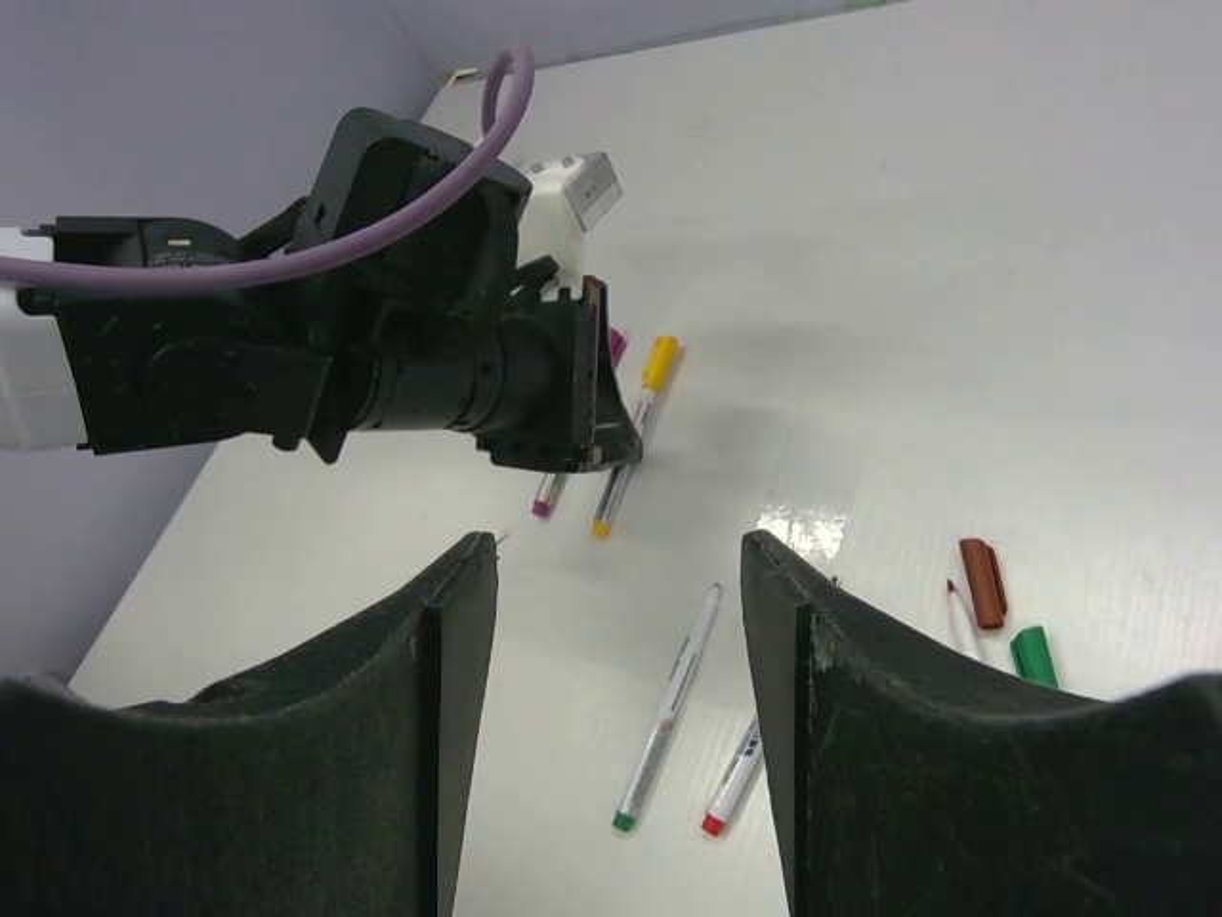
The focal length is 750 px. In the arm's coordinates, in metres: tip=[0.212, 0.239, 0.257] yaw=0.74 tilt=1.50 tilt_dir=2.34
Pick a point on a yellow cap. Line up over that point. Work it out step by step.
Yellow cap: at (655, 373)
Going straight down, the gripper lands at: (868, 778)
Offset right in the image ≈ -0.084 m
Offset up in the image ≈ 0.250 m
Image right, in the arm's axes = (cos(yaw), sin(yaw)) = (cos(0.74), sin(0.74)) = (0.738, 0.674)
Image up, in the arm's axes = (-sin(yaw), cos(yaw)) = (-0.674, 0.738)
Move = offset right * image right + offset up * image up = -0.084 * (0.738, 0.674) + 0.250 * (-0.674, 0.738) = (-0.230, 0.128) m
Target = tip + move = (0.212, 0.239) + (-0.230, 0.128) = (-0.018, 0.367) m
Length of the move = sqrt((-0.230)^2 + 0.128^2) = 0.263 m
Lined up before the move (within 0.02 m)? 0.263 >= 0.02, so no
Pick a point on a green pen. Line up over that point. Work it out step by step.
Green pen: at (1028, 648)
Going straight down, the gripper lands at: (868, 778)
Offset right in the image ≈ 0.078 m
Offset up in the image ≈ 0.042 m
Image right, in the arm's axes = (cos(yaw), sin(yaw)) = (cos(0.74), sin(0.74)) = (0.738, 0.674)
Image up, in the arm's axes = (-sin(yaw), cos(yaw)) = (-0.674, 0.738)
Move = offset right * image right + offset up * image up = 0.078 * (0.738, 0.674) + 0.042 * (-0.674, 0.738) = (0.029, 0.084) m
Target = tip + move = (0.212, 0.239) + (0.029, 0.084) = (0.241, 0.323) m
Length of the move = sqrt(0.029^2 + 0.084^2) = 0.089 m
Lined up before the move (within 0.02 m)? 0.089 >= 0.02, so no
